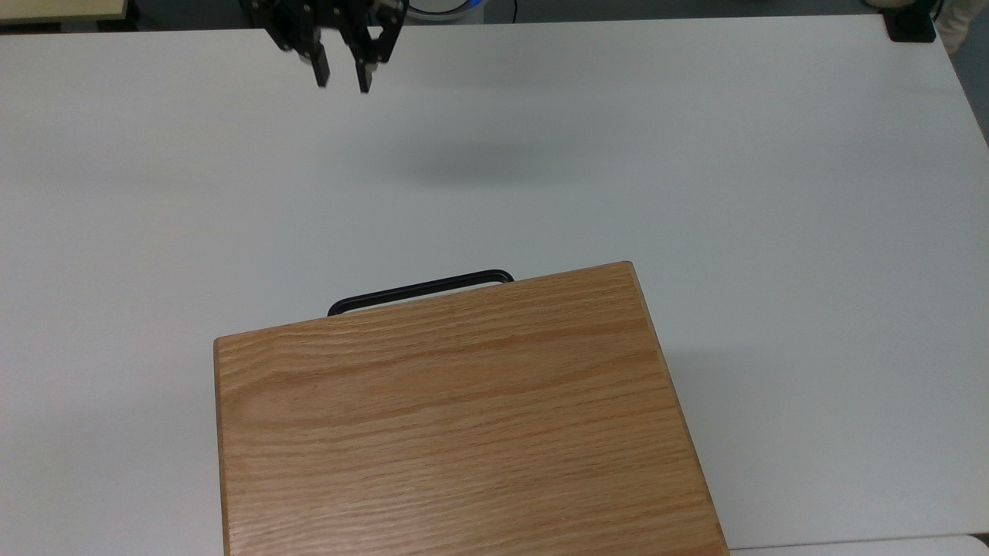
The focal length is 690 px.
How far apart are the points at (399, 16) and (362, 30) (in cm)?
5.1
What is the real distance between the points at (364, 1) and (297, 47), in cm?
9.6
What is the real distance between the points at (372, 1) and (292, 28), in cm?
9.8
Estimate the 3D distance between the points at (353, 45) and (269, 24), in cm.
7.6
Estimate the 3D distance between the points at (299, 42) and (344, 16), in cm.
7.2
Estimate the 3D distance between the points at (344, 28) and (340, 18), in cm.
1.3
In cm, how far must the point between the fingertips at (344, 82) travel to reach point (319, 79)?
2.5
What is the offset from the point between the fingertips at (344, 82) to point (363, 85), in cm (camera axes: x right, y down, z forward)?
2.1, 0.7, -1.6
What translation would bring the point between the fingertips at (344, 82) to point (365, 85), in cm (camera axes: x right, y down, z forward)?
2.2, 0.7, -1.5
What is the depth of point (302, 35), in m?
0.60
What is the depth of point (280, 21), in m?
0.61
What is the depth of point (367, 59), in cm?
62.5
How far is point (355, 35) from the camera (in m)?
0.60
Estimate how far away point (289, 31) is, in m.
0.62
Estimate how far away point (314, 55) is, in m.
0.63
